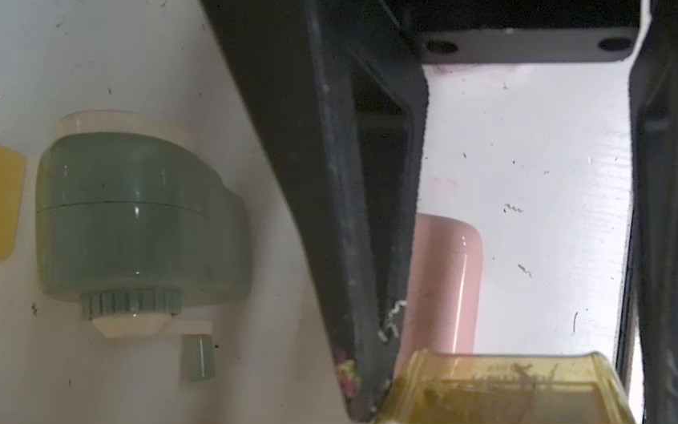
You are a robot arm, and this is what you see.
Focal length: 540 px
[INFO] depth to the point at x=203, y=203: 10.3in
[INFO] depth to the point at x=575, y=244: 10.8in
[INFO] closer one (the point at x=502, y=407, the point at x=119, y=423): The point at x=502, y=407
[INFO] distance camera to the point at x=87, y=78: 13.5in
[INFO] the point at x=159, y=96 or the point at x=405, y=171 nearer camera: The point at x=405, y=171
[INFO] real distance the point at x=502, y=407 to the point at x=159, y=96: 11.1in
[INFO] real distance the point at x=119, y=423 to the point at x=203, y=203: 4.7in
